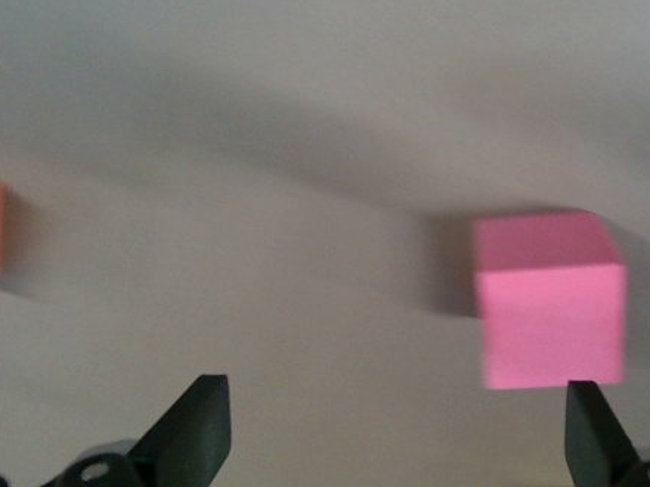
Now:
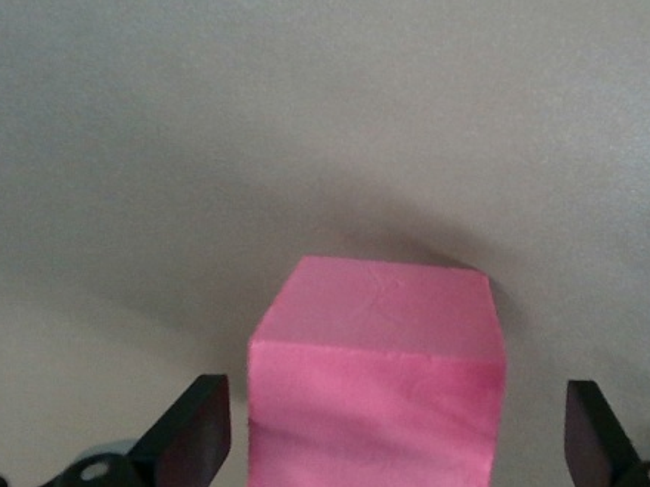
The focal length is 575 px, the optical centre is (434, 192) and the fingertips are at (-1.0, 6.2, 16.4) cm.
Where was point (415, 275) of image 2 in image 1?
[549, 220]
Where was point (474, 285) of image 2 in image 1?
[587, 220]
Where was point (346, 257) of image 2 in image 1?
[503, 217]
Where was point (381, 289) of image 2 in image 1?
[533, 233]
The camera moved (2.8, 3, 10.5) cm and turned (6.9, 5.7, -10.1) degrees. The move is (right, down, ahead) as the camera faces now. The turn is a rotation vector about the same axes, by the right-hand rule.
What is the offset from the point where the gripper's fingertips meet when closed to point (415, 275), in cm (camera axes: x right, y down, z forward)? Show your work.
Same point in image 1: (549, 220)
Lens distortion: small
Without the rotation = (549, 220) rotated by (-6.9, -5.7, 10.1) degrees = (479, 304)
Shift in x = 479 - 415 = 64 px
Pixels from centre = 479 - 434 = 45 px
Depth = (focal length · move right - pixels from centre · move ahead) / shift = (575 · 2.8 - 45 · 10.5) / 64 = (1610 - 472.5) / 64 = 1137.5 / 64 = 17.8 cm
Right of the camera = (x - centre x) · depth / focal length = (415 - 434) · 17.8 / 575 = -0.6 cm
Down from the camera = (y - centre y) · depth / focal length = (275 - 192) · 17.8 / 575 = 2.6 cm
From the fingertips = (right, down, depth) - fingertips = (-0.6, 2.6, 17.8) - (-1.0, 6.2, 16.4) = (0.4, -3.6, 1.4) cm
Between the fingers? no
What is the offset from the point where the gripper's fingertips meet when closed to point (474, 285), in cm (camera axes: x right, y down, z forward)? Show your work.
Same point in image 1: (587, 220)
Lens distortion: small
Without the rotation = (587, 220) rotated by (-6.9, -5.7, 10.1) degrees = (516, 310)
Shift in x = 516 - 474 = 42 px
Pixels from centre = 516 - 434 = 82 px
Depth = (focal length · move right - pixels from centre · move ahead) / shift = (575 · 2.8 - 82 · 10.5) / 42 = (1610 - 861) / 42 = 749 / 42 = 17.8 cm
Right of the camera = (x - centre x) · depth / focal length = (474 - 434) · 17.8 / 575 = 1.2 cm
Down from the camera = (y - centre y) · depth / focal length = (285 - 192) · 17.8 / 575 = 2.9 cm
From the fingertips = (right, down, depth) - fingertips = (1.2, 2.9, 17.8) - (-1.0, 6.2, 16.4) = (2.2, -3.3, 1.4) cm
Between the fingers? no
